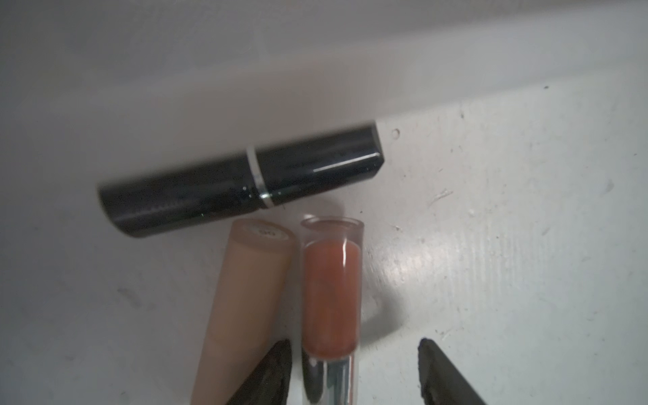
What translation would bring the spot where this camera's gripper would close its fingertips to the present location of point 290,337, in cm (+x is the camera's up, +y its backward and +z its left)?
(0.1, -0.4, 2.4)

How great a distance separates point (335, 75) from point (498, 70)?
7.0 cm

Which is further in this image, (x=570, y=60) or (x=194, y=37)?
(x=570, y=60)

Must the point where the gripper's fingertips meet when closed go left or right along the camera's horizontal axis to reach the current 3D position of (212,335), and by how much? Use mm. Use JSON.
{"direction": "left", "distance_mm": 44}

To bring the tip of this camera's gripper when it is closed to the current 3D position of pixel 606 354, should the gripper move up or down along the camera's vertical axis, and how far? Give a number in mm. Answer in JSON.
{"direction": "down", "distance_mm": 36}

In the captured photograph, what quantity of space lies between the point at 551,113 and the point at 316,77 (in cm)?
11.0

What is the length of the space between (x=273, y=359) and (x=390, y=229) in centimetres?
6.6

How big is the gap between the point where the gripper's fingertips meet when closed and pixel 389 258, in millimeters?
40

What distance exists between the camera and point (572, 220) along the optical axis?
0.400ft

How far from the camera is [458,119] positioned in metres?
0.10

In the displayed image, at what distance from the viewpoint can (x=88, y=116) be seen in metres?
0.07

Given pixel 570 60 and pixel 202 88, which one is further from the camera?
pixel 570 60

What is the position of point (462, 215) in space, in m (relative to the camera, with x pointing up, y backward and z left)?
(0.001, -0.108, -0.056)

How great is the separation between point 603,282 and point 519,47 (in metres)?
0.14

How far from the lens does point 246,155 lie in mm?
64

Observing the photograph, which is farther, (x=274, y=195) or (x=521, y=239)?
(x=521, y=239)

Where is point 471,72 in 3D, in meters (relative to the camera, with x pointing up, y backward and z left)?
(0.057, -0.094, -0.053)

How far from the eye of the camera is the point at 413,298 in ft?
0.37

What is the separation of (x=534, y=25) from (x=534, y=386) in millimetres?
186

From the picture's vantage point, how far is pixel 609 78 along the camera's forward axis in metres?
0.11

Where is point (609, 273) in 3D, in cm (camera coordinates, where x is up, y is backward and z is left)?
(-3.1, -13.6, -16.0)

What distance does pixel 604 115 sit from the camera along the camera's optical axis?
0.11 meters

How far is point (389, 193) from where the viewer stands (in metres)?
0.10

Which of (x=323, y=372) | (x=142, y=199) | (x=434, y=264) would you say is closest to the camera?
(x=142, y=199)

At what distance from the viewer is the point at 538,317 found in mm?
131

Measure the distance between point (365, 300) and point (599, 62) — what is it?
0.15 m

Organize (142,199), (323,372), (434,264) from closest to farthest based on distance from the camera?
1. (142,199)
2. (323,372)
3. (434,264)
